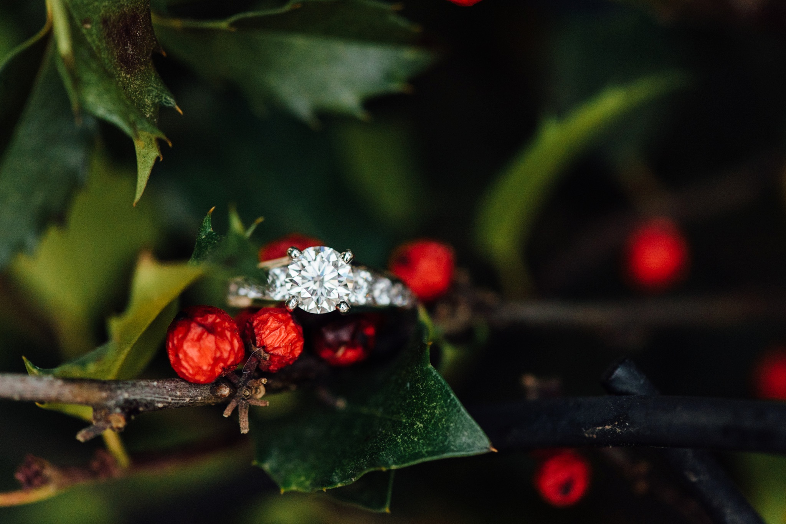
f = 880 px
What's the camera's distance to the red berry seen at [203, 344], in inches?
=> That's 3.4 in.
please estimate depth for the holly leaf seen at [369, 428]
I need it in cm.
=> Depth: 9.5 cm.
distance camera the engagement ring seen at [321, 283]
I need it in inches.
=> Maybe 3.8 in.
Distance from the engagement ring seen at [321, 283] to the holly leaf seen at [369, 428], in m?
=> Roughly 0.017 m.
